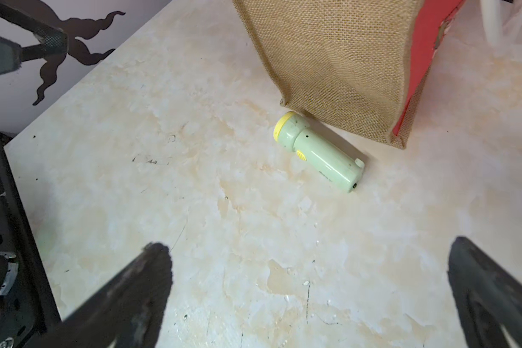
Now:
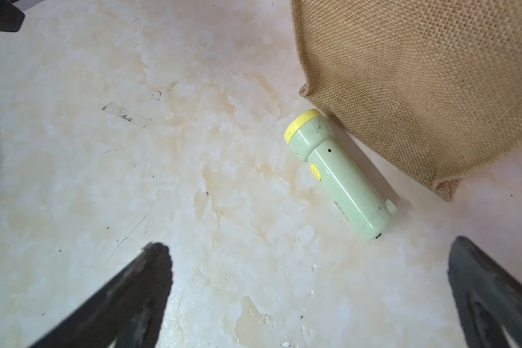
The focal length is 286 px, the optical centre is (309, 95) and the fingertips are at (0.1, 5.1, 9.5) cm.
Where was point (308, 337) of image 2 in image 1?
[321, 273]
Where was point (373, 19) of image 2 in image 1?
[301, 36]
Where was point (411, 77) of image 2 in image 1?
[339, 65]
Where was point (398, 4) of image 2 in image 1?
[309, 23]
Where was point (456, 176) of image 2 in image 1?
[396, 127]
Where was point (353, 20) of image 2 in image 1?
[291, 40]
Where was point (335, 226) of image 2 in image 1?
[326, 191]
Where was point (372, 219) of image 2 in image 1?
[346, 174]
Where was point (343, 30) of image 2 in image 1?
[289, 48]
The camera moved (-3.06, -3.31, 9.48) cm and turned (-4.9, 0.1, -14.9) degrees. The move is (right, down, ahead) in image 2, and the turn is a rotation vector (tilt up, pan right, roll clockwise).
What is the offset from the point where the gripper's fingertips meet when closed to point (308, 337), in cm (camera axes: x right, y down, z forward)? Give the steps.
Match in image 1: (321, 273)
Lens distortion: small
With the camera's turn undone = (321, 273) rotated by (4.9, -0.1, 14.9) degrees = (279, 238)
Parallax in y = 238 − 337 = -99 px
Pixels from centre = 238 − 95 = 143 px
Depth = (focal length × move down − pixels from centre × move ahead) ÷ parallax = (286 × (-3.31) − 143 × 9.48) ÷ (-99) = (-946.66 − 1355.64) ÷ (-99) = -2302.3 ÷ (-99) = 23.3 cm
Right of the camera ≈ -0.1 cm
Down from the camera ≈ 18.4 cm
From the fingertips = (right, down, depth) − fingertips = (-0.1, 18.4, 23.3) − (0.1, 5.1, 9.5) = (-0.2, 13.3, 13.8) cm
If I closed now, would that point be between the fingertips? no
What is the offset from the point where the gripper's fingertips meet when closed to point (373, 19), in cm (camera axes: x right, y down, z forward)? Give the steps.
Match in image 1: (301, 36)
Lens distortion: small
With the camera's turn undone = (301, 36) rotated by (4.9, -0.1, 14.9) degrees = (319, 10)
Parallax in x = 319 − 373 = -54 px
Pixels from centre = 319 − 309 = 10 px
Depth = (focal length × move right − pixels from centre × move ahead) ÷ parallax = (286 × (-3.06) − 10 × 9.48) ÷ (-54) = (-875.16 − 94.8) ÷ (-54) = -969.96 ÷ (-54) = 18.0 cm
Right of the camera ≈ 4.0 cm
Down from the camera ≈ -4.5 cm
From the fingertips = (right, down, depth) − fingertips = (4.0, -4.5, 18.0) − (0.1, 5.1, 9.5) = (3.9, -9.6, 8.5) cm
If I closed now, would that point be between the fingertips? no
